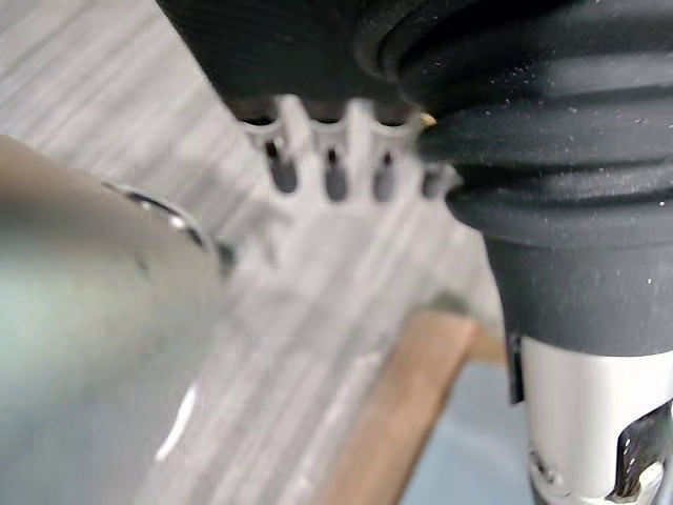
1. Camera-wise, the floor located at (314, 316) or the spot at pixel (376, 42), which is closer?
The spot at pixel (376, 42).
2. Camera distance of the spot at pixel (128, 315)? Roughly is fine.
Approx. 124 mm.
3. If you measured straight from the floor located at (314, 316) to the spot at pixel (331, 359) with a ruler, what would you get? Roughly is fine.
Approx. 88 mm.
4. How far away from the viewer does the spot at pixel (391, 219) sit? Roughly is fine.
Approx. 667 mm.
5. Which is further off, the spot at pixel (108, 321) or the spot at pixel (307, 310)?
The spot at pixel (307, 310).
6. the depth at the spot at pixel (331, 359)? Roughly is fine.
Approx. 596 mm.
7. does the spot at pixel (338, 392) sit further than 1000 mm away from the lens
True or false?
False.
